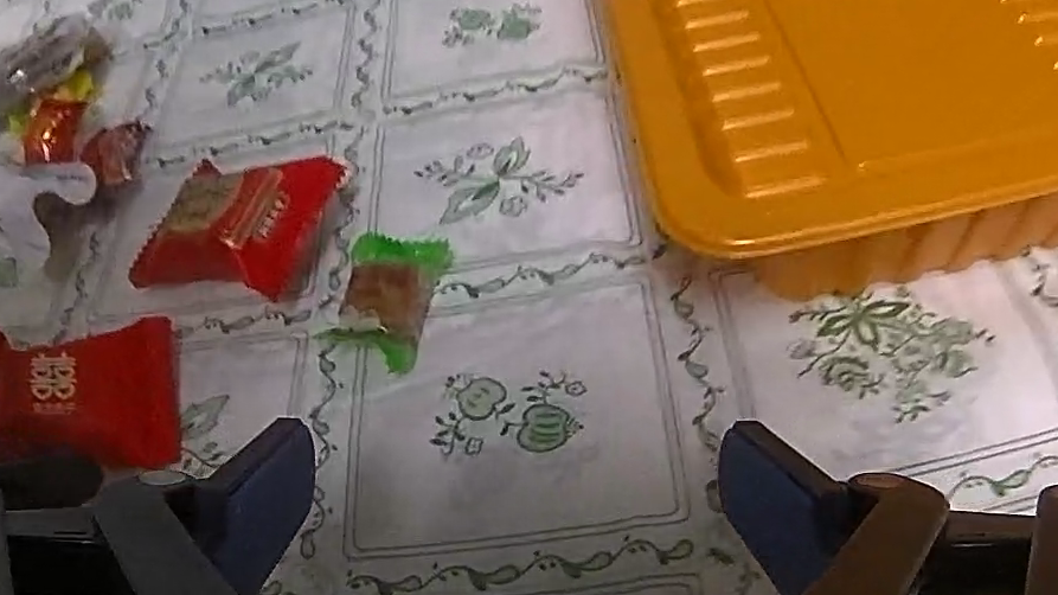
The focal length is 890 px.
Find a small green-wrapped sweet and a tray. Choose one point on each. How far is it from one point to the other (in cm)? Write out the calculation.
Small green-wrapped sweet: pixel (396, 273), depth ≈ 24.8 cm
Tray: pixel (916, 16), depth ≈ 30.4 cm
Gap across the image ≈ 20.6 cm
Depth gap = 30.4 − 24.8 = 5.6 cm
Distance = √(gap across the image² + depth gap²) = √(20.6² + 5.6²) = 21.3 cm
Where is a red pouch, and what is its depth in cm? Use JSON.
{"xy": [100, 396], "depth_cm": 23.2}
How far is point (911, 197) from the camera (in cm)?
16.9
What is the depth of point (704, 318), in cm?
23.4
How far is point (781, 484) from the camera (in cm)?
10.5
